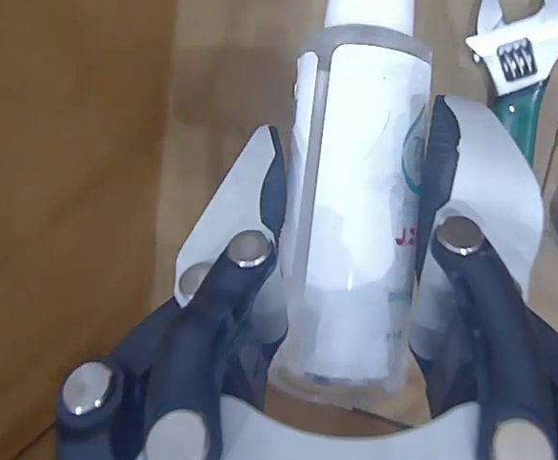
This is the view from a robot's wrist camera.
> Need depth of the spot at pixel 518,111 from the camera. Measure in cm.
approx. 16.0 centimeters
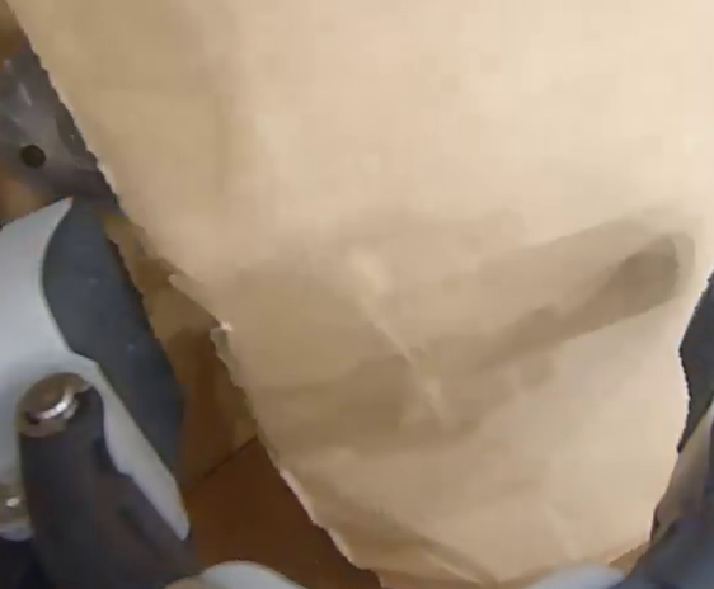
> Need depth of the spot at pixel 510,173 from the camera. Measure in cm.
approx. 11.5 centimeters
